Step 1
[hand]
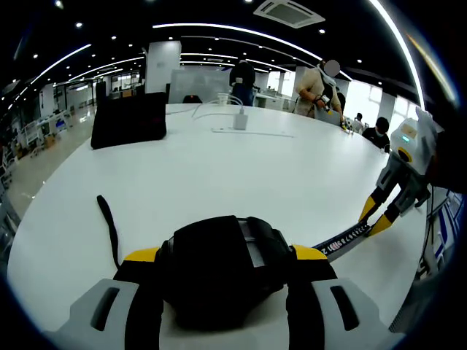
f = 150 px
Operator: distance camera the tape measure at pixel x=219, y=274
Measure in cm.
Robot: around 6 centimeters
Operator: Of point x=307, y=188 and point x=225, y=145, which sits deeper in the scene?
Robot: point x=225, y=145
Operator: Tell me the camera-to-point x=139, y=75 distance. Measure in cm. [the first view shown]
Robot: around 383 centimeters
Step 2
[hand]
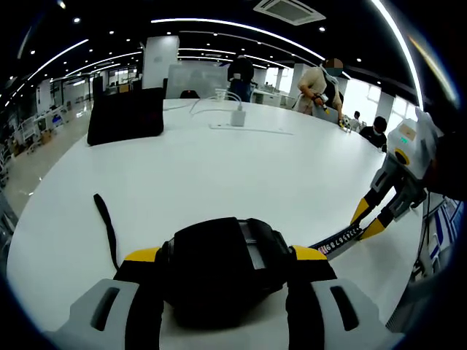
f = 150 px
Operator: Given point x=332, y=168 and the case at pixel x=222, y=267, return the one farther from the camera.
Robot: point x=332, y=168
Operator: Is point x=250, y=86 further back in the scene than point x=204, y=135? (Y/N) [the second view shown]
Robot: Y
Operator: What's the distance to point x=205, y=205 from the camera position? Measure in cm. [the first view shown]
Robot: around 21 centimeters
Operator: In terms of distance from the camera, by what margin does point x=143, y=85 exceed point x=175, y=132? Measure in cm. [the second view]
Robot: around 325 centimeters
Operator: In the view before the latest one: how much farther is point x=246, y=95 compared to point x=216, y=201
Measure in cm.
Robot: around 225 centimeters
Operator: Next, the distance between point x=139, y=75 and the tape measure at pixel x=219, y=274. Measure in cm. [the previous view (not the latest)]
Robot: around 616 centimeters
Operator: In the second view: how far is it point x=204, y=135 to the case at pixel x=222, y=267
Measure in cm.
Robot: around 39 centimeters
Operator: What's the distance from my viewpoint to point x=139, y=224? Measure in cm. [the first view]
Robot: around 17 centimeters
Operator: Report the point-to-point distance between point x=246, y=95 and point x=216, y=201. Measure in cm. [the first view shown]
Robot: around 273 centimeters
